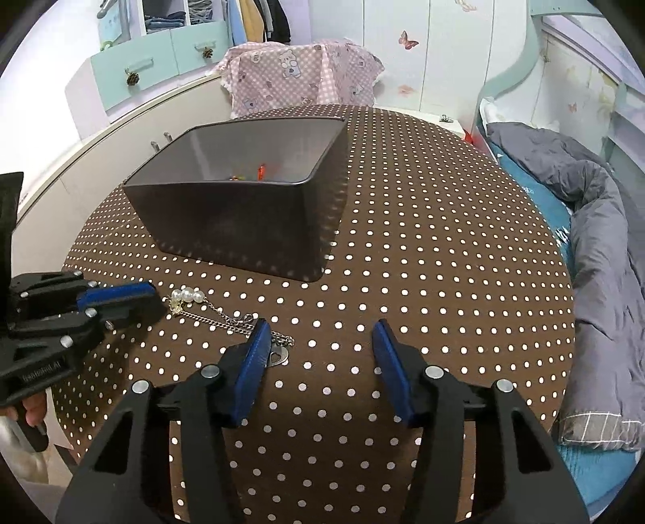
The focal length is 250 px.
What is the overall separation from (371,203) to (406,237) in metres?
0.05

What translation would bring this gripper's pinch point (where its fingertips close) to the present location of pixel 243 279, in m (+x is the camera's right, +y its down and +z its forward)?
(-0.051, -0.026, 0.025)

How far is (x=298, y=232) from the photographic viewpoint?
0.396 ft

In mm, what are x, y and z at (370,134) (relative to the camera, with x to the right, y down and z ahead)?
(63, -166, 288)

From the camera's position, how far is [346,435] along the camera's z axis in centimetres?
9.4

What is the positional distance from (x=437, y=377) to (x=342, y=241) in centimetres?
11.5

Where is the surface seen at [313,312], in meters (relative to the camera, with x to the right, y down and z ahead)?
(-0.004, 0.028, 0.137)

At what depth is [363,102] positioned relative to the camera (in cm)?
112.1

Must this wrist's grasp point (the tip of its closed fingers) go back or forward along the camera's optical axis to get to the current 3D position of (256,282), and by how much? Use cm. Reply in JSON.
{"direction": "forward", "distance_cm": 2.3}

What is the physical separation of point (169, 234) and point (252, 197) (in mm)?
87

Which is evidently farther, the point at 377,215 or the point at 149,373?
the point at 377,215

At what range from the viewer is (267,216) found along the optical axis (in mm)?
117

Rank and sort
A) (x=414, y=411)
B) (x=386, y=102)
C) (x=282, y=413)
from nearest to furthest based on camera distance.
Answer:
(x=414, y=411)
(x=282, y=413)
(x=386, y=102)

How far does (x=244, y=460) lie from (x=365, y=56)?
149.3 cm

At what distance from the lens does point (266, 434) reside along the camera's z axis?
95mm

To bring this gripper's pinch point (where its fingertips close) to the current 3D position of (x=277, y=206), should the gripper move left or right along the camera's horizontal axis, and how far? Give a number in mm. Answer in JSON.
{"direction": "left", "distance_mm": 21}

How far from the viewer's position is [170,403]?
0.06 metres

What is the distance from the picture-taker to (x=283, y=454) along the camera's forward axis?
89mm

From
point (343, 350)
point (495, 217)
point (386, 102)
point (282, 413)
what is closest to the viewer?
point (282, 413)

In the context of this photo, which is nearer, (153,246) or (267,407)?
(267,407)

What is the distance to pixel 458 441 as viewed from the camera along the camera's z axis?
4.4 centimetres

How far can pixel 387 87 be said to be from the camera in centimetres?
126.4

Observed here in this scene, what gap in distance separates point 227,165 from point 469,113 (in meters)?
1.66

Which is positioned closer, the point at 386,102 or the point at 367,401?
the point at 367,401

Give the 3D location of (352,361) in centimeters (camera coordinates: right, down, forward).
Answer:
(1.6, 4.9, 11.8)

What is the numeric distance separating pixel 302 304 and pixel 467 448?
0.12m

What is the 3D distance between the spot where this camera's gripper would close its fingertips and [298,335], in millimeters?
13
